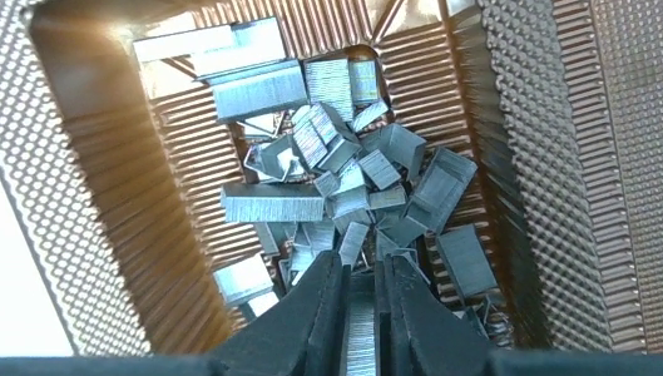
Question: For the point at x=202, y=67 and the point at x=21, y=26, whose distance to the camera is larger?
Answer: the point at x=202, y=67

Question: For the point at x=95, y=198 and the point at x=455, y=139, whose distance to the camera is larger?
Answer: the point at x=455, y=139

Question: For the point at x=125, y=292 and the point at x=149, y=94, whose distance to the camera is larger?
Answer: the point at x=149, y=94

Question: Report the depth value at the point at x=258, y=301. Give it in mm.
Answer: Looks like 174 millimeters.

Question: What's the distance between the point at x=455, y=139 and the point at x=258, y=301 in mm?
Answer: Around 79 millimeters, point to point.

